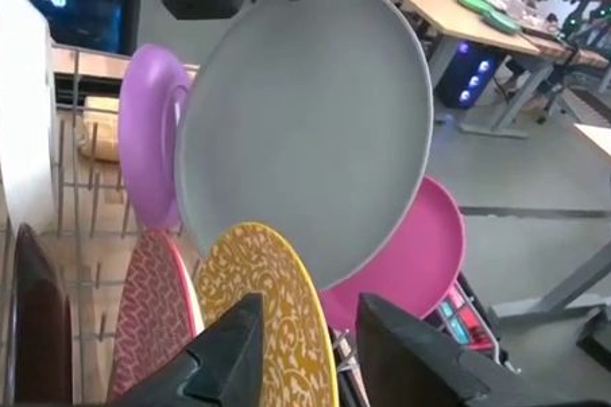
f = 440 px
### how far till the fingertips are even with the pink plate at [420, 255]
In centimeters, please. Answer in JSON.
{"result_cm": 33.6}

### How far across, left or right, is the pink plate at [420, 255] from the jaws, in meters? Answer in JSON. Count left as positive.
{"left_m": -0.135}

